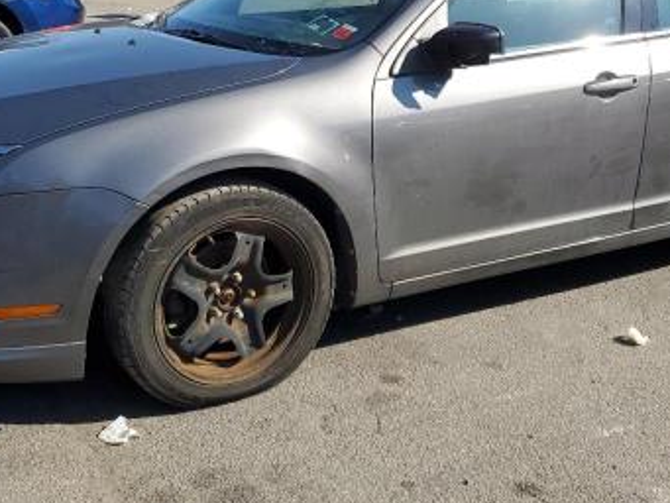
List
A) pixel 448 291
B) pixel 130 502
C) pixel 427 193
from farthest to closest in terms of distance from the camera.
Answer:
1. pixel 448 291
2. pixel 427 193
3. pixel 130 502

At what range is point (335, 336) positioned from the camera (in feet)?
13.7

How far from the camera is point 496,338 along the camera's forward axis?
4.14 metres

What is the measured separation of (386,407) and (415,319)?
0.79 m

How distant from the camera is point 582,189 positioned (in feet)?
13.5

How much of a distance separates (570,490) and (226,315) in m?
1.22

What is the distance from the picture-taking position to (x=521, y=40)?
156 inches

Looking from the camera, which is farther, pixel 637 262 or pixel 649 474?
pixel 637 262

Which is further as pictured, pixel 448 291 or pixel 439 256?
pixel 448 291

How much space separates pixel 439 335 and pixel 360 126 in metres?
1.01

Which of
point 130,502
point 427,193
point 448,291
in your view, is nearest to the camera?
point 130,502

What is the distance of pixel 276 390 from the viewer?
12.2ft

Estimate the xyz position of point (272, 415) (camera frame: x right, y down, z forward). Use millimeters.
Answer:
(-205, 536, 3551)

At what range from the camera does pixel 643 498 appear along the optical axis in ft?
10.1

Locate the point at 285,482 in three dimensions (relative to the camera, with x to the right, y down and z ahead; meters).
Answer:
(-0.14, 0.67, 3.15)

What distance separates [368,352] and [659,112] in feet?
4.98

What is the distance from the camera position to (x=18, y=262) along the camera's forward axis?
3150mm

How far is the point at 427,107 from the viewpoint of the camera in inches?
145

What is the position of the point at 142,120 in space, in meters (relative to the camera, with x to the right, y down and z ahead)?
(-0.59, -0.40, 3.28)

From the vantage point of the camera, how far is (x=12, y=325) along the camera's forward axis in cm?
321

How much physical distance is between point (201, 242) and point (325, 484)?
867 mm

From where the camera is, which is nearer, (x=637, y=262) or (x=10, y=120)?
(x=10, y=120)

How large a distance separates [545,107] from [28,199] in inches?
74.6
